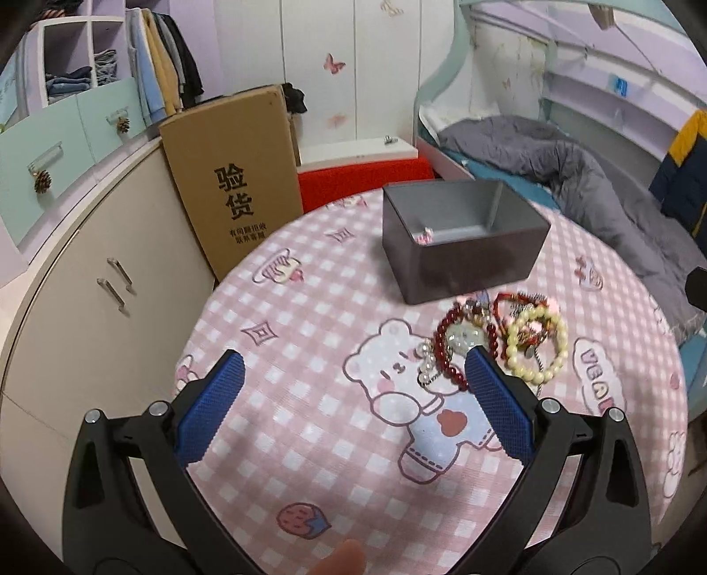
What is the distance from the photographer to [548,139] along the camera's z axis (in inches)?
44.97

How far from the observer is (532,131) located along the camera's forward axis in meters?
1.18

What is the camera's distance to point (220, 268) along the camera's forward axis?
3.578 feet

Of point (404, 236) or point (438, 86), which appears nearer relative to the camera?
point (404, 236)

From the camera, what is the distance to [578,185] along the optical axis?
2.480 feet

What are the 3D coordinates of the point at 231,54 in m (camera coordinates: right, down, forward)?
(-0.658, -1.157, 0.978)

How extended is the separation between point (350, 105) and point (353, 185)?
526 millimetres

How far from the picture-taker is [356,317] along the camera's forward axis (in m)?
0.23

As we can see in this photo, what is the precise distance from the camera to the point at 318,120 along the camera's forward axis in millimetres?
1406

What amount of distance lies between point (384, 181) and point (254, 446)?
1400mm

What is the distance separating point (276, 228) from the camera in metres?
1.04

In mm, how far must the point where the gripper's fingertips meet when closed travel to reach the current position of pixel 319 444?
84

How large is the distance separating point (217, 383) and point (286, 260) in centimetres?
20.7

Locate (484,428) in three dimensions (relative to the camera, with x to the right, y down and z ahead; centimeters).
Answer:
(8.9, 10.8, 15.2)

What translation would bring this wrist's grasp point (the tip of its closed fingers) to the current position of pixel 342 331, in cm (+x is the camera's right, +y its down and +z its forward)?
(-1.0, 1.2, 8.8)

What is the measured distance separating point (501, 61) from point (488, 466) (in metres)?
2.14

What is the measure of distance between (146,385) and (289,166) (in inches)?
32.31

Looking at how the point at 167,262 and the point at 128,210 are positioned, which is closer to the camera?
the point at 128,210

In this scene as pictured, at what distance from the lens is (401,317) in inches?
8.91

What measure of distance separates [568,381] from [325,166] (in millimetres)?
1352

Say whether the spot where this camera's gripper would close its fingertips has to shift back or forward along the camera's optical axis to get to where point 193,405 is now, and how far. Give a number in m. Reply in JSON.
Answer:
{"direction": "back", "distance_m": 0.062}

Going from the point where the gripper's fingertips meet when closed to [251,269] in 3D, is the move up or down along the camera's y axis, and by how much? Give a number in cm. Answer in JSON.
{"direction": "up", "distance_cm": 3.9}

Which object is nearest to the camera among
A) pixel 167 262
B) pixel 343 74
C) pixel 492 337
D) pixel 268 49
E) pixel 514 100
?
pixel 492 337

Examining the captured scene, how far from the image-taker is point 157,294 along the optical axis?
65.4 cm

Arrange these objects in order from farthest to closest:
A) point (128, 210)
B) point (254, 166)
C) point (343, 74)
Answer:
point (343, 74), point (254, 166), point (128, 210)

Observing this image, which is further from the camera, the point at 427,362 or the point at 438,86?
the point at 438,86

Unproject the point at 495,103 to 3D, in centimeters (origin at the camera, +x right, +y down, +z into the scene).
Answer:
(98.9, -120.4, 147.2)
